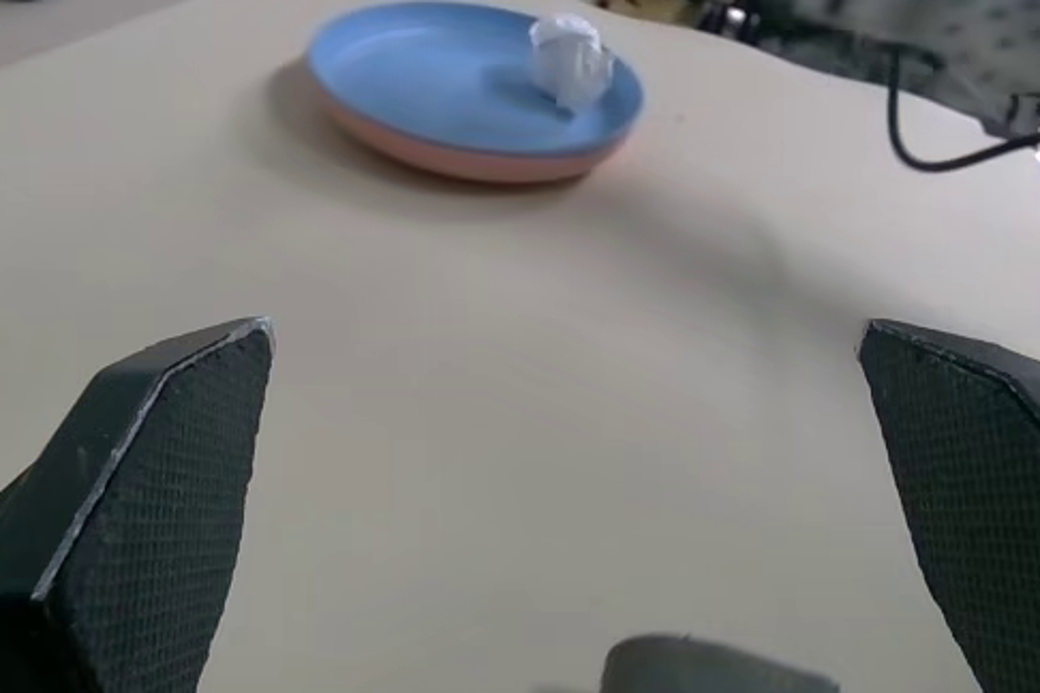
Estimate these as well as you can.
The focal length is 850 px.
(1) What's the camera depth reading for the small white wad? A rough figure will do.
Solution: 50 centimetres
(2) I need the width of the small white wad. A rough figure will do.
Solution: 6 centimetres
